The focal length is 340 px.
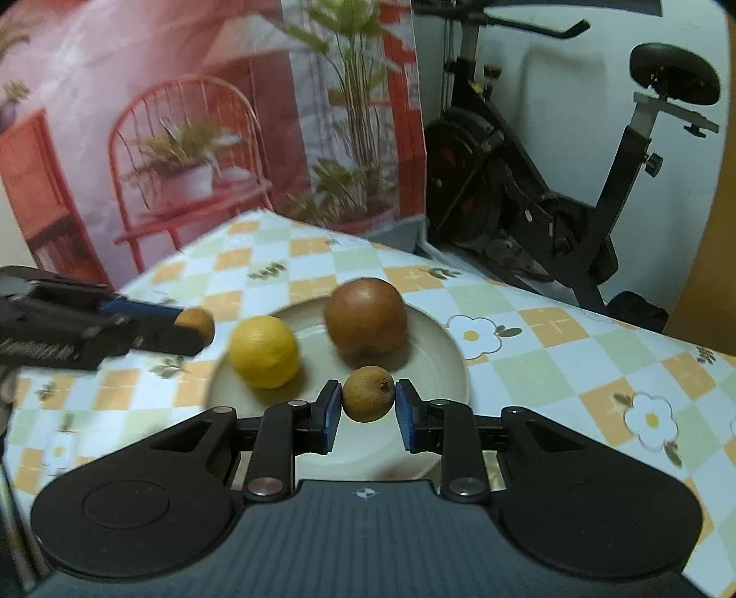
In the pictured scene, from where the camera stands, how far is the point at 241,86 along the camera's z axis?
0.683 meters

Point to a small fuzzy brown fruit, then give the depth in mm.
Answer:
[368,393], 128 mm

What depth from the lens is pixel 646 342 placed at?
249 mm

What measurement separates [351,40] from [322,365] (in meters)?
0.884

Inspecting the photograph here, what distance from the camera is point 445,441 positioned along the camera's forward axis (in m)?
0.077

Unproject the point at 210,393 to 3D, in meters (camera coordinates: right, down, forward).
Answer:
(-0.119, 0.068, 0.237)

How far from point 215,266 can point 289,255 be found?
0.107 meters

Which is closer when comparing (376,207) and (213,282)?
(213,282)

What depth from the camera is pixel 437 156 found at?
1089mm

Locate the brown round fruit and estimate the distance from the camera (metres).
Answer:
(366, 320), 0.244 metres

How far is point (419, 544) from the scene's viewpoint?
4.3cm

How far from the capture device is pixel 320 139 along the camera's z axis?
85.9 cm

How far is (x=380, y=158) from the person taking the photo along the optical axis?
959mm

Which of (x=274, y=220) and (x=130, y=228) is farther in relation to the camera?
(x=130, y=228)

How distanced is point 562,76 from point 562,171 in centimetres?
33.4

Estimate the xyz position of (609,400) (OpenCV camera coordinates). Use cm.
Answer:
(19.0, 7.5, 21.1)

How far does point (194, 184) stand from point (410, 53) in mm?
710

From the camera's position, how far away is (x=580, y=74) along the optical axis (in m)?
0.715

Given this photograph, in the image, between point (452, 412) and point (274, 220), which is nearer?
point (452, 412)
